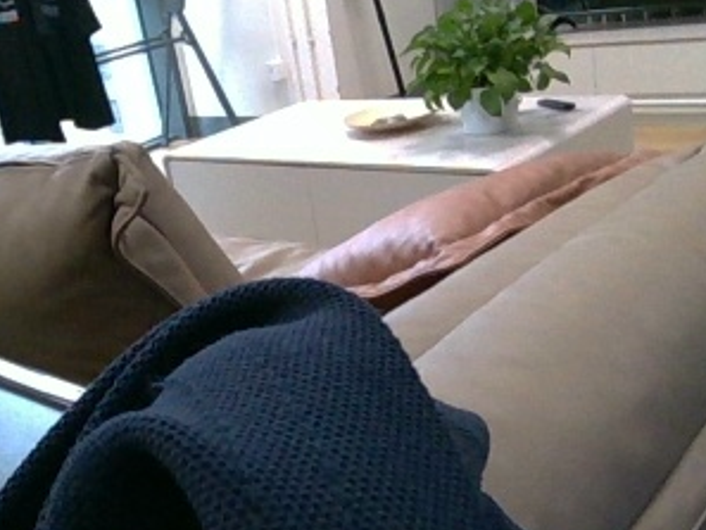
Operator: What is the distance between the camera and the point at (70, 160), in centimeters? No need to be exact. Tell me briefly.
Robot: About 73 cm from the camera.
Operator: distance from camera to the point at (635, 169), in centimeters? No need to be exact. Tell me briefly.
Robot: Close to 110 cm.
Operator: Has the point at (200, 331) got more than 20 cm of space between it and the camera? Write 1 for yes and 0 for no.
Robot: 0
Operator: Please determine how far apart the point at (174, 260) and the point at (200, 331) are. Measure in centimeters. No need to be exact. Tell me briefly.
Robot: roughly 65 cm
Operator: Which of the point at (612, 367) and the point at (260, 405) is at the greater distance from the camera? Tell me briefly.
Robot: The point at (612, 367), by depth.
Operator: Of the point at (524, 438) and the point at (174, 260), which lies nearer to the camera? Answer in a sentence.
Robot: The point at (524, 438) is nearer.
